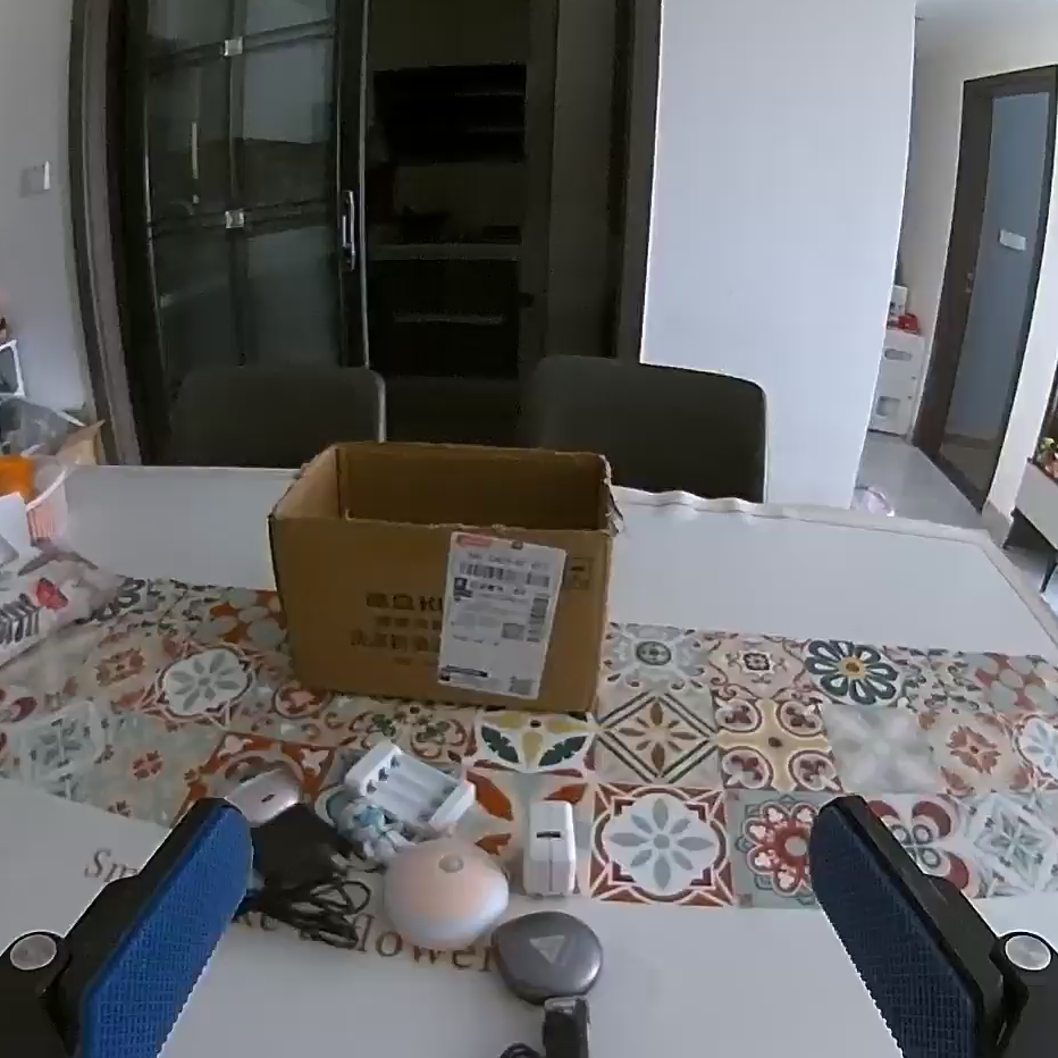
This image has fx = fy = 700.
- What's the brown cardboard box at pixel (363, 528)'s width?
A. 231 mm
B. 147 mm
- A
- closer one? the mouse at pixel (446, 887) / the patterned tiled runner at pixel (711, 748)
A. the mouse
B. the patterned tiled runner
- A
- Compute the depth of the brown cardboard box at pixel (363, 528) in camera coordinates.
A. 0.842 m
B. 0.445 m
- B
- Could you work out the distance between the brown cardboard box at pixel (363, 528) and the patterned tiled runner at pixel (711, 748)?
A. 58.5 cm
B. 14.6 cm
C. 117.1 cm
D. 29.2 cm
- D
